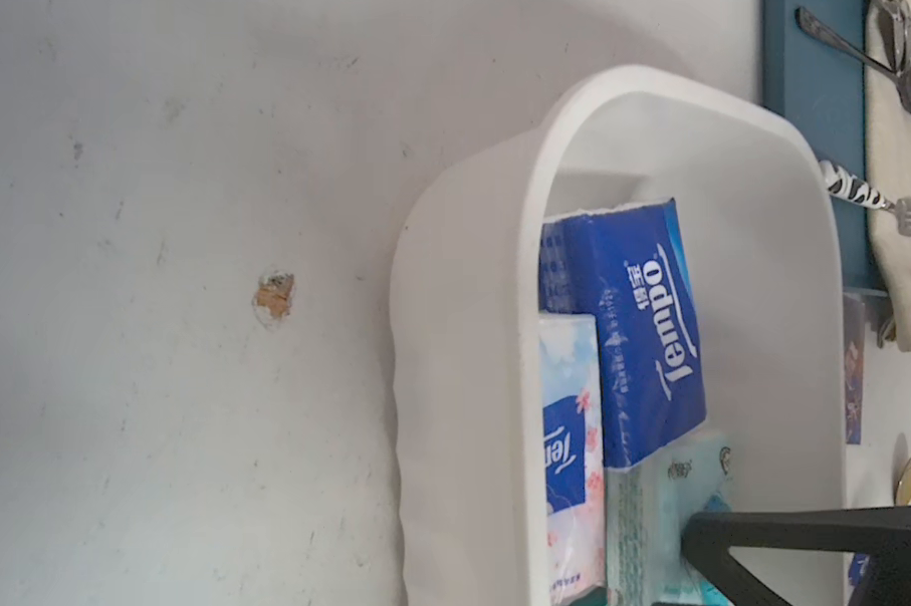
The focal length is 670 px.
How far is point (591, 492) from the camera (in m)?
0.198
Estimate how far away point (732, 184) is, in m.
0.247
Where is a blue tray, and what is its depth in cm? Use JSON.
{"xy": [813, 79], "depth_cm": 37.4}
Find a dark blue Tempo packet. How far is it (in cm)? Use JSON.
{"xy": [612, 255], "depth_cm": 21.1}
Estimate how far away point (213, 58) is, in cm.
14.4
